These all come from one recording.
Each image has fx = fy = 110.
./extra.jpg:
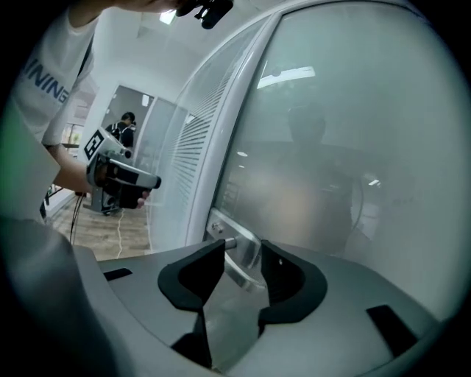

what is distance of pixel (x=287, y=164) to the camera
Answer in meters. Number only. 0.188
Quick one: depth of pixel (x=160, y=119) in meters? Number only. 1.208
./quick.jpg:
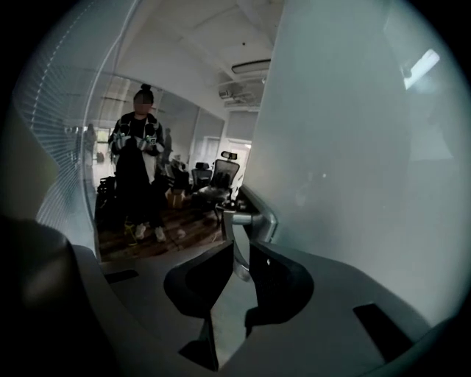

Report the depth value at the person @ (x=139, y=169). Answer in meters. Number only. 0.826
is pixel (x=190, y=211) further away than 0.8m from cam yep
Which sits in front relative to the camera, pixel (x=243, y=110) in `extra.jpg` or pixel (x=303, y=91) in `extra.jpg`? pixel (x=303, y=91) in `extra.jpg`
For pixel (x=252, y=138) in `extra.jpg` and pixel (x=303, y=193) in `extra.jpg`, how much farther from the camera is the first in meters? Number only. 0.091
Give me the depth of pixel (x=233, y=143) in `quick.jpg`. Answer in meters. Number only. 4.056
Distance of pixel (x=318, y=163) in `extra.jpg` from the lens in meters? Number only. 0.152
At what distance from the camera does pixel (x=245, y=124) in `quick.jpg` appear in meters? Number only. 3.593
